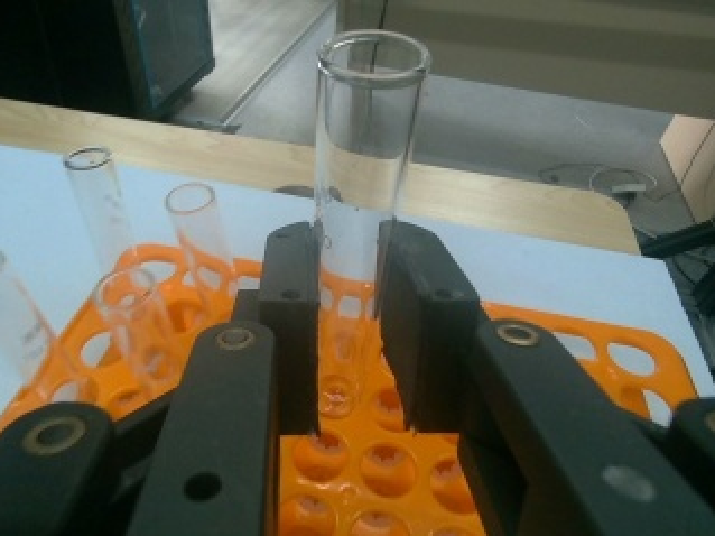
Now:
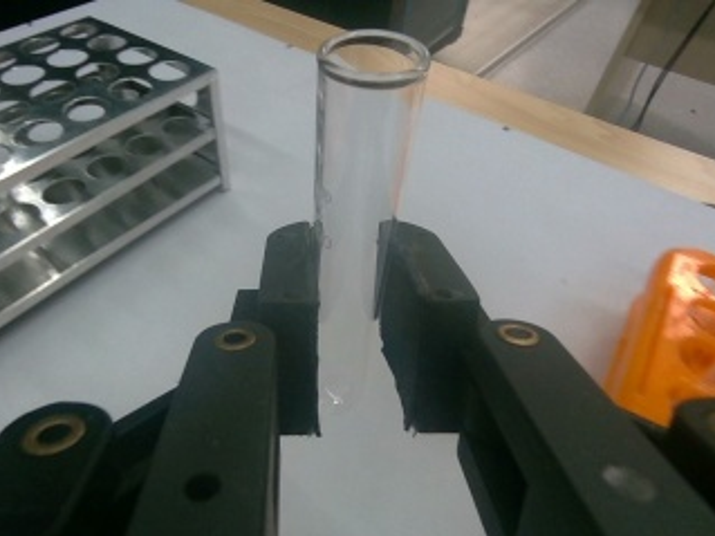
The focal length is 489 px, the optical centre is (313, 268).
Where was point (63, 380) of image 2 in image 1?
out of view
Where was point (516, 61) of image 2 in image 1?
[274, 79]
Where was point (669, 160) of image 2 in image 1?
[265, 155]
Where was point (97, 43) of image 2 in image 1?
out of view
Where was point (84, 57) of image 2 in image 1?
out of view
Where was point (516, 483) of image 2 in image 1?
on the gripper
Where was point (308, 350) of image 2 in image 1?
on the gripper
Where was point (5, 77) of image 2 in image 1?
out of view
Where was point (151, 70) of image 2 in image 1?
out of view
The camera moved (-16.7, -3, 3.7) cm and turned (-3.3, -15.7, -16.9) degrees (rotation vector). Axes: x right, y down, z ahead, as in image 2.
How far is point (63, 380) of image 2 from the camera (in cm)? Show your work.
Same point in image 1: out of view, so can't triangulate
Depth ≈ 20.5 cm
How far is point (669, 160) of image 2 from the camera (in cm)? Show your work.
Same point in image 1: (265, 155)
Lens distortion: small
With the camera's turn undone = (265, 155) rotated by (3.3, 15.7, 16.9) degrees = (439, 133)
Parallax in x = 439 - 669 = -230 px
Pixels from centre = 439 - 313 = 126 px
Depth = (focal length × move right - pixels from centre × move ahead) / parallax = (489 × (-16.7) - 126 × 3.7) / (-230) = (-8166.3 - 466.2) / (-230) = -8632.5 / (-230) = 37.5 cm
